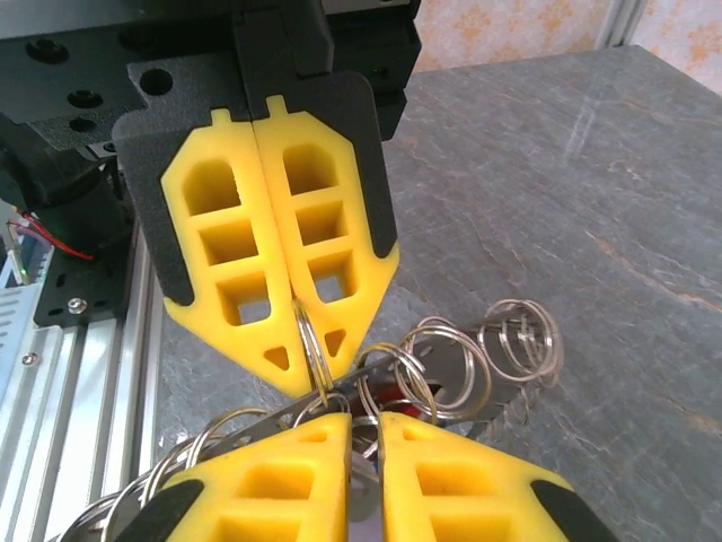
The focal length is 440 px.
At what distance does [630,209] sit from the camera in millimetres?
438

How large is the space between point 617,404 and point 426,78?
49.8 cm

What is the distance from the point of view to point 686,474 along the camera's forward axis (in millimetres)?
274

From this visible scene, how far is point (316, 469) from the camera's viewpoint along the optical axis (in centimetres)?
6.9

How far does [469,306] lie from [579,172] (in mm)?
232

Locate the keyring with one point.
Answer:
(451,361)

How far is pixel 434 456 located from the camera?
0.235 ft

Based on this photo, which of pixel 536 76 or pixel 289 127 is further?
pixel 536 76

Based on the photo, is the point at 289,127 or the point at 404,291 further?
the point at 404,291

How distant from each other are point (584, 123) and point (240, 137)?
56.4 cm

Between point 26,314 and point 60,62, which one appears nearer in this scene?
point 60,62

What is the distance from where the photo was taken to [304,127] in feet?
0.302

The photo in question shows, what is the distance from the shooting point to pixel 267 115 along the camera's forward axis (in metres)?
0.090

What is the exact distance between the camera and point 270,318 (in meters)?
0.094

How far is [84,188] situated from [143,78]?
1.052 feet

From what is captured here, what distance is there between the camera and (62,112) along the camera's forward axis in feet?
0.327

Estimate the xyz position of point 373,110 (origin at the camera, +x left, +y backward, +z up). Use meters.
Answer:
(-0.002, -0.095, 0.034)

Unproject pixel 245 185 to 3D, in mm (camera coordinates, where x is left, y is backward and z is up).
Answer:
(25, -90, 17)
